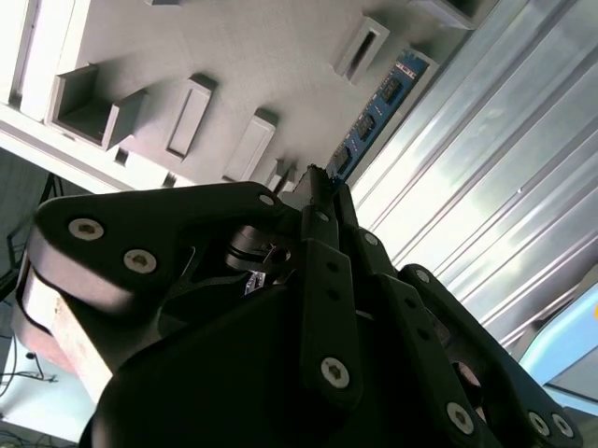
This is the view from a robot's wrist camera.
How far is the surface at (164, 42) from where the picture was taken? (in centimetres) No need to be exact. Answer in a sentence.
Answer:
The surface at (164, 42) is at a depth of 23 centimetres.
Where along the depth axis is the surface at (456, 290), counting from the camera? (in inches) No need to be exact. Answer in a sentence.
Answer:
Relative to the camera, the surface at (456, 290) sits at a depth of 13 inches.
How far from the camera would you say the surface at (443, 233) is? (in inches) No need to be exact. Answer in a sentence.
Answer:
Along the camera's viewing axis, the surface at (443, 233) is 12 inches out.
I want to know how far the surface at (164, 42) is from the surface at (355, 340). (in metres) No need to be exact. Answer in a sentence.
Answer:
The distance separating the surface at (164, 42) and the surface at (355, 340) is roughly 0.23 metres.
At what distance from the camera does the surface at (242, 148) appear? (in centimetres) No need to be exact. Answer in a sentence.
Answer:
Seen from the camera, the surface at (242, 148) lies at a depth of 26 centimetres.
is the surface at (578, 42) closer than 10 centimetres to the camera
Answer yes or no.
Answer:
No.
